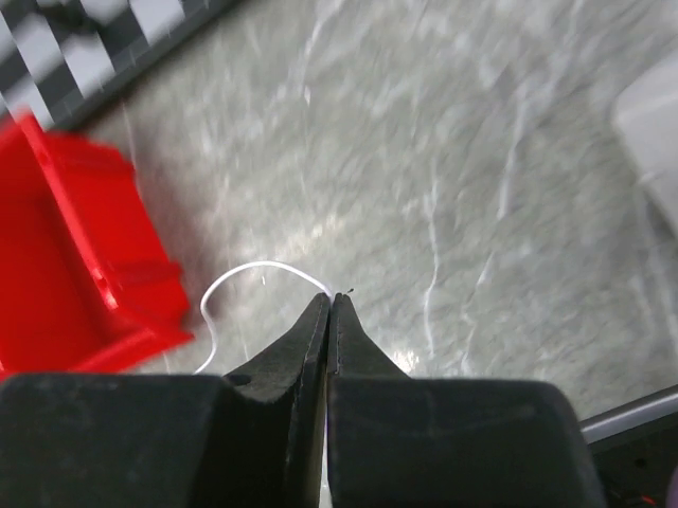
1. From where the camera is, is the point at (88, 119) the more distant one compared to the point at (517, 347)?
yes
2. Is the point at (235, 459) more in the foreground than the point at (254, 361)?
yes
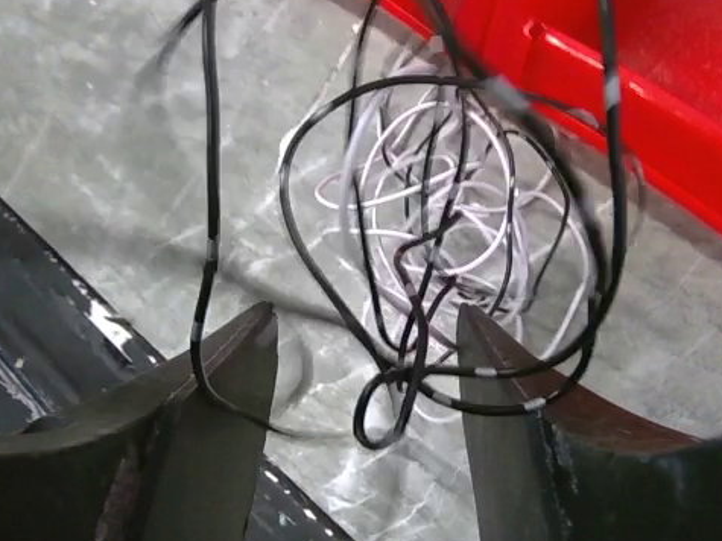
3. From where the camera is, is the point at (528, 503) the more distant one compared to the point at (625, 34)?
no
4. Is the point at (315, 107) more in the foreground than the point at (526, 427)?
no
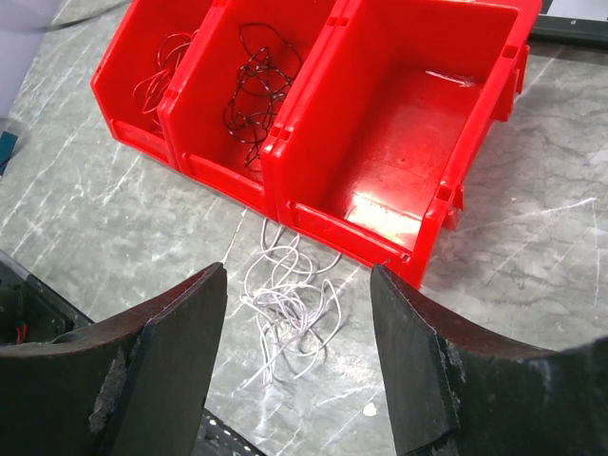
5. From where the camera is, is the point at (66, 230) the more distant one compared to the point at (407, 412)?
yes
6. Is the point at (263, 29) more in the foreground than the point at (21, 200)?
yes
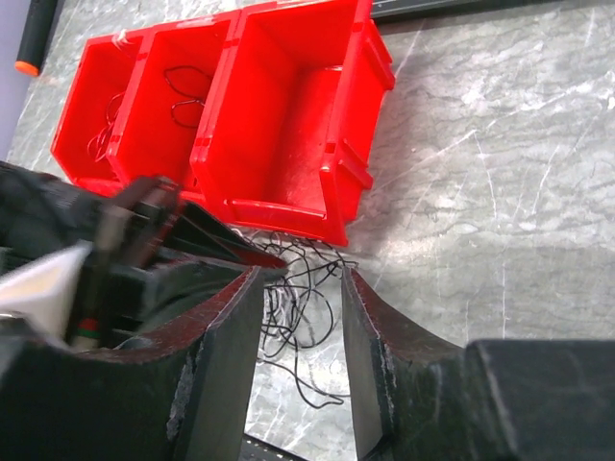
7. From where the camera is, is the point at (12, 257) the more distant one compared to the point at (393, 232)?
no
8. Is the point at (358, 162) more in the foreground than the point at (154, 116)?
yes
